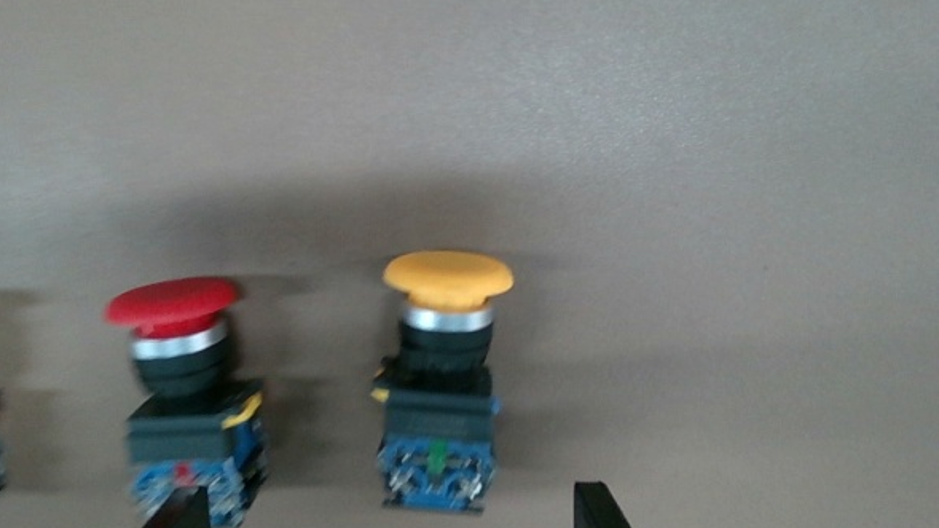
Determine the lateral and vertical displacement of the end effector required to align it with the button located at (445, 364) in the gripper's frame.
right 0.02 m and up 0.03 m
What forward advance puts the fingertips level with the button located at (445, 364)?
0.03 m
